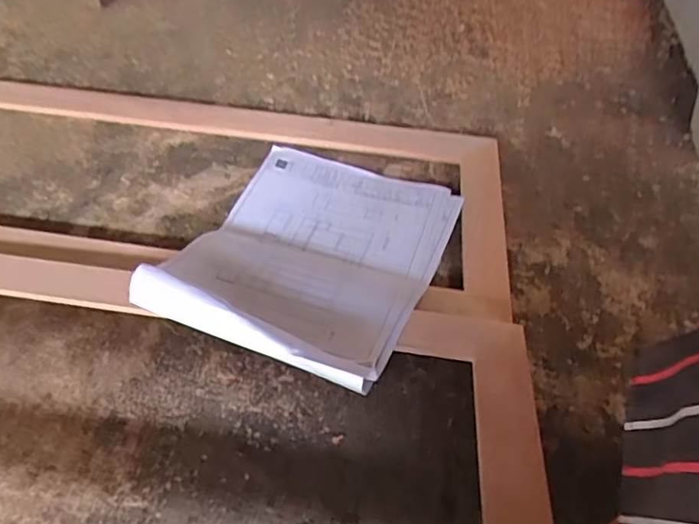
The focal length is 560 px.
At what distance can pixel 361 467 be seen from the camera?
0.63 metres

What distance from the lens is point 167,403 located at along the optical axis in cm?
65.1

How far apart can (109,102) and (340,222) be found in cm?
49.3

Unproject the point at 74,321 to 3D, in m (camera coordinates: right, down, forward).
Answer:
(-0.360, 0.078, 0.712)

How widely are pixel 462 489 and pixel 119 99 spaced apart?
0.84 meters

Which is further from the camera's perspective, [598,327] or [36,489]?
[598,327]

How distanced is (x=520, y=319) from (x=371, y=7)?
861 mm

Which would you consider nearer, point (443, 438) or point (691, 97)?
point (443, 438)

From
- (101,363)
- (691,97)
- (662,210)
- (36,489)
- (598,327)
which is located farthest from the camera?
(691,97)

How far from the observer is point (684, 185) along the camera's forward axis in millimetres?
993

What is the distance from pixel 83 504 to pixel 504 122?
907 mm

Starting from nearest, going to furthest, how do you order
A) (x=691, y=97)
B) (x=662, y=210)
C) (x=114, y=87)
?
(x=662, y=210) < (x=114, y=87) < (x=691, y=97)

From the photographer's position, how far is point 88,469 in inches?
23.38

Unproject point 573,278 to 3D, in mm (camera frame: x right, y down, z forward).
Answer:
(317, 24, 836)

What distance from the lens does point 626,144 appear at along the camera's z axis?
3.447ft

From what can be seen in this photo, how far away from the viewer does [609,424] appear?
68.7 cm

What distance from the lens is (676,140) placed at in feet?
3.55

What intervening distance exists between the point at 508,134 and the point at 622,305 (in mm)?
384

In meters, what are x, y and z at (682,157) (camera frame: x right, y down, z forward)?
(0.578, -0.182, 1.037)

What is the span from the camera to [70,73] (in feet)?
3.39

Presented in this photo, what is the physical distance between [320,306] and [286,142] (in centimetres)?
38.3

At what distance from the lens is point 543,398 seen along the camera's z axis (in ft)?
2.31

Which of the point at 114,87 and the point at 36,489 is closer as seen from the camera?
the point at 36,489
